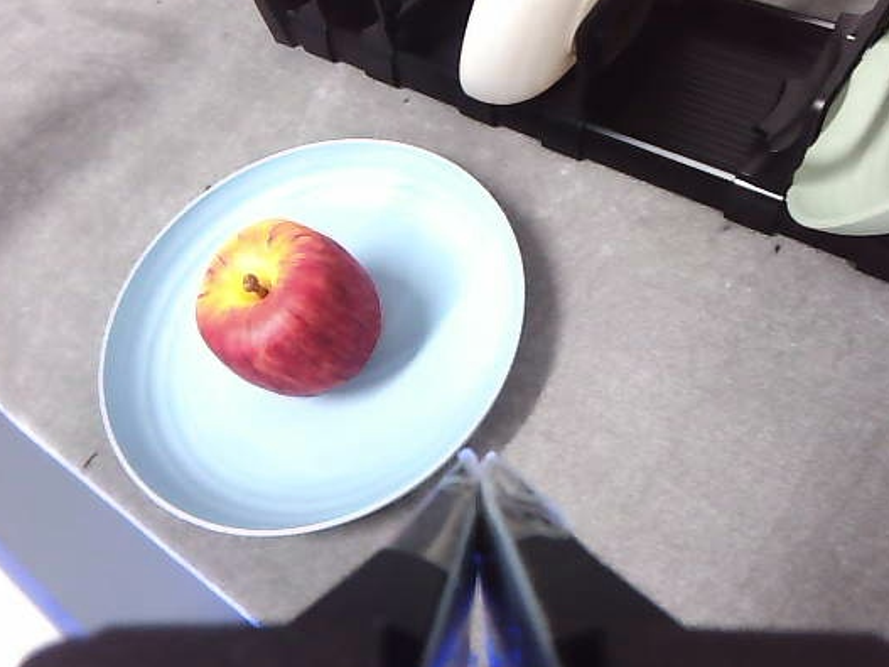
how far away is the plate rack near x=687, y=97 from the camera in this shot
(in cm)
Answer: About 38.7 cm
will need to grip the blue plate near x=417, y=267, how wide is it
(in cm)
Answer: About 20.3 cm
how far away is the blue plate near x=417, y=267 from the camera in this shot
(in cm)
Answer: About 37.3 cm
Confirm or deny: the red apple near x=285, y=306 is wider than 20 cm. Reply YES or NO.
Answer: NO
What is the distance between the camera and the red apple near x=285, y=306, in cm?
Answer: About 29.3 cm
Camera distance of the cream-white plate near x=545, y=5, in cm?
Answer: About 27.6 cm
